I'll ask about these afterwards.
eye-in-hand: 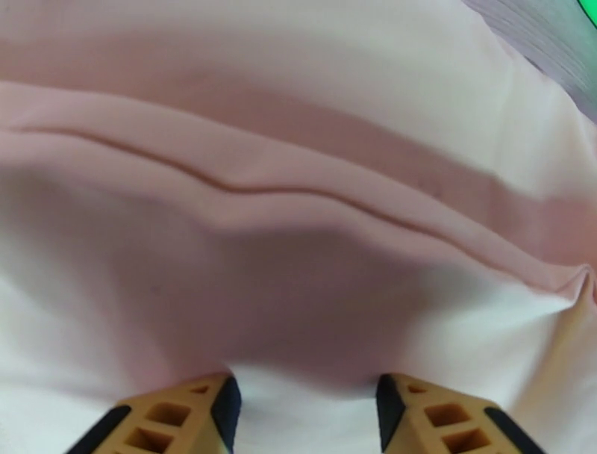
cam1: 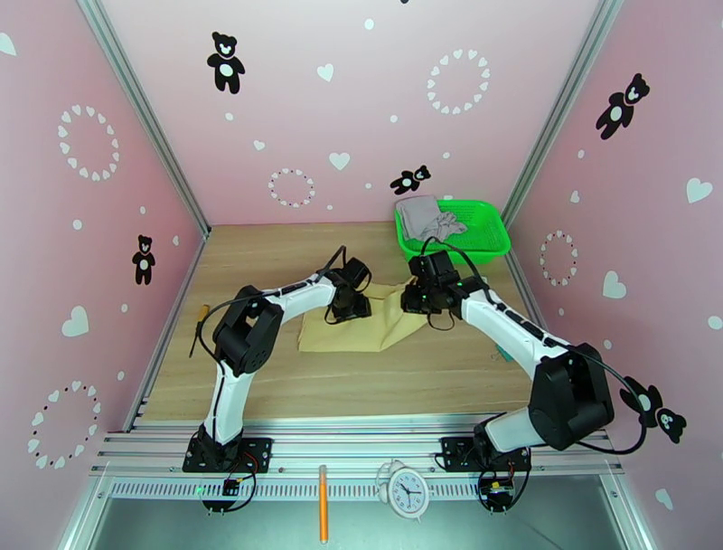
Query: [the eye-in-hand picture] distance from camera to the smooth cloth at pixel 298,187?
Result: 2.9 inches
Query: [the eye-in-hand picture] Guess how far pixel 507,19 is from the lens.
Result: 3.2 inches
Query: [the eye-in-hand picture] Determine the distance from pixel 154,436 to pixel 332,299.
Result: 2.4 inches
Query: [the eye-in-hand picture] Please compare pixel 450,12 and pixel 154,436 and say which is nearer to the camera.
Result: Pixel 154,436
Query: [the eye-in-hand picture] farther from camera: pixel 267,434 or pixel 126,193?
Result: Pixel 267,434
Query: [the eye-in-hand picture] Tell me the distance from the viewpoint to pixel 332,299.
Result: 3.3 inches
